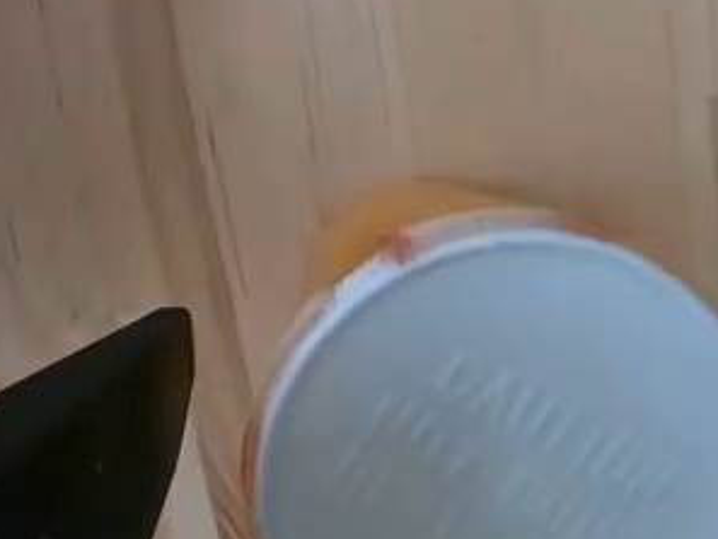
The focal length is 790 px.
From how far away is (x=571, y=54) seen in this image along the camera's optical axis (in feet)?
0.417

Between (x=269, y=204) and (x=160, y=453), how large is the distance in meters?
0.048

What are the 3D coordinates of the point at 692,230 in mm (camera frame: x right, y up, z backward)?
(58, 7, -134)

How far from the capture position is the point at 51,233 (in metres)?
0.129

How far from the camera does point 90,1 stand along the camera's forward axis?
0.398 ft

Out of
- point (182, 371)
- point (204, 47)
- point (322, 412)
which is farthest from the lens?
point (204, 47)

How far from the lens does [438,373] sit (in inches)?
2.61

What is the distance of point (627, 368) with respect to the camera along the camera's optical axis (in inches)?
2.62

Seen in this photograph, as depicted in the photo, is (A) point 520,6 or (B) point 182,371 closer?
(B) point 182,371

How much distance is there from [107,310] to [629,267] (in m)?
0.093

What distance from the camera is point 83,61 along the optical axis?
123 millimetres

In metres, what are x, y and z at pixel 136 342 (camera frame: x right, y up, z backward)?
(-0.026, -0.008, -0.094)

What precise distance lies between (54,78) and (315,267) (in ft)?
0.169

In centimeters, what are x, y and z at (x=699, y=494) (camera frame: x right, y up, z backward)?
(3.0, -2.0, -6.9)

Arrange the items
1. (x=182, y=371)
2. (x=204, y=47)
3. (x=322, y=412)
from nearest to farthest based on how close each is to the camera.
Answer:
(x=322, y=412), (x=182, y=371), (x=204, y=47)

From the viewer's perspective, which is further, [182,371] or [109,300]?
[109,300]

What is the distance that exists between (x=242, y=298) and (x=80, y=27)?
1.99 inches

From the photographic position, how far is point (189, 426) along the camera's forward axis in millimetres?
137

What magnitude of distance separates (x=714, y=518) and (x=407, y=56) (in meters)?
0.083

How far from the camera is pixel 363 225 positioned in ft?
0.419

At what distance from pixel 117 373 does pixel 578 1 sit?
0.092 m

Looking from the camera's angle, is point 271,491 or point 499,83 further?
point 499,83

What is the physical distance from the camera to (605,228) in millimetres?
134
